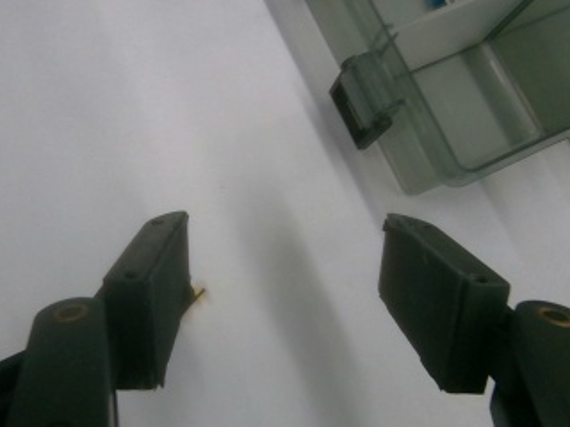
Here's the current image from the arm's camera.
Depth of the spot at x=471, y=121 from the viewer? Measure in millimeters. 164
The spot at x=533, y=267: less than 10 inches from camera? yes
